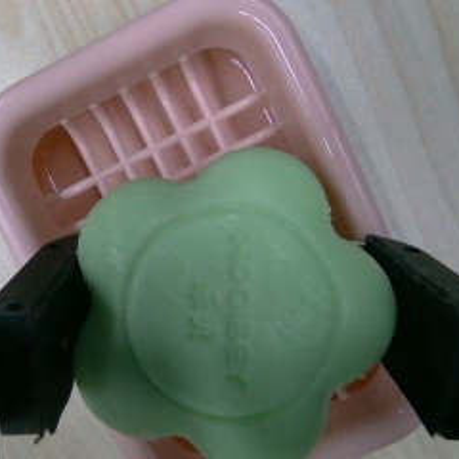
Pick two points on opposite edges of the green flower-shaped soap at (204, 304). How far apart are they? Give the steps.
True size ≈ 5.3 cm
Edges: (94, 304), (394, 304)
Size in pixels = 394 − 94 = 300 px
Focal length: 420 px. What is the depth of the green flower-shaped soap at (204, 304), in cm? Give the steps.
Distance from the camera = focal length × true size ÷ size in pixels = 420 × 5.3 ÷ 300 = 7.4 cm
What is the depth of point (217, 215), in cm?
6.8
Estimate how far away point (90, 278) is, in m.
0.074
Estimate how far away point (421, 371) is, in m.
0.074
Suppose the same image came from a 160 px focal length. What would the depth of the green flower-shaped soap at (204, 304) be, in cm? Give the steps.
Distance from the camera = focal length × true size ÷ size in pixels = 160 × 5.3 ÷ 300 = 2.8 cm
